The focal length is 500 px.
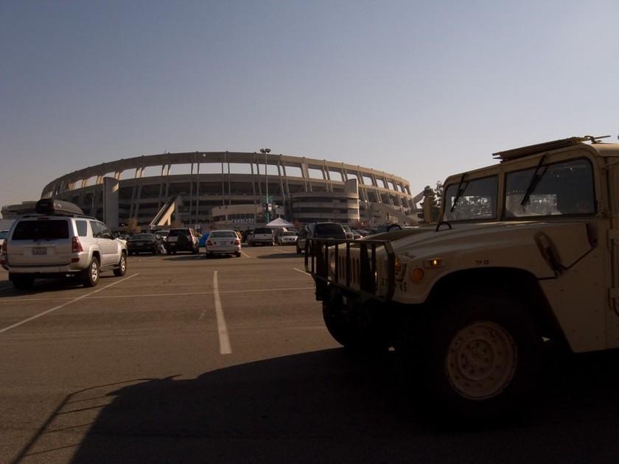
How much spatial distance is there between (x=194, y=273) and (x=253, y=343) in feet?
36.1

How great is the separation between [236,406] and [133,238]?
2955 cm

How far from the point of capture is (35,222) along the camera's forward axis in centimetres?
1267

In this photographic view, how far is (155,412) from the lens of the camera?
417cm

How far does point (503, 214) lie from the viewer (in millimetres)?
4668

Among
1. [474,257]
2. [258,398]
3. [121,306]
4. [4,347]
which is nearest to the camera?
[474,257]

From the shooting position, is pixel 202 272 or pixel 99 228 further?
pixel 202 272

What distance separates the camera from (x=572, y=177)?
4.09m

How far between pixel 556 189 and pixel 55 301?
10.2 m

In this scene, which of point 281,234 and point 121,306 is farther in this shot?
point 281,234

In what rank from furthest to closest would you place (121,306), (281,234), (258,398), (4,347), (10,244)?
1. (281,234)
2. (10,244)
3. (121,306)
4. (4,347)
5. (258,398)

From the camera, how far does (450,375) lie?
361cm

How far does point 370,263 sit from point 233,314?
519 centimetres

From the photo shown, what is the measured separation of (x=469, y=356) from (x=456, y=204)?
86.3 inches

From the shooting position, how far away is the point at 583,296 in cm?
375

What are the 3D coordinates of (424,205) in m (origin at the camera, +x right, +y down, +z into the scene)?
(1.44, -0.33, 6.31)

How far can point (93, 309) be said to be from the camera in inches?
379

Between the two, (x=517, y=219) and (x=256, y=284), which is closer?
(x=517, y=219)

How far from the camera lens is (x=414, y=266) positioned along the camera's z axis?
11.6ft

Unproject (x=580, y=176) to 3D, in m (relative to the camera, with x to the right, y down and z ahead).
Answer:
(2.17, -0.44, 4.04)

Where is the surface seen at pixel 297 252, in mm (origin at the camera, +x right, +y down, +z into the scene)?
(-694, 1157, 28797)

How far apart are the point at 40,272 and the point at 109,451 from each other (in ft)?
34.7

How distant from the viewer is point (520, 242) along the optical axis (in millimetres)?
3670
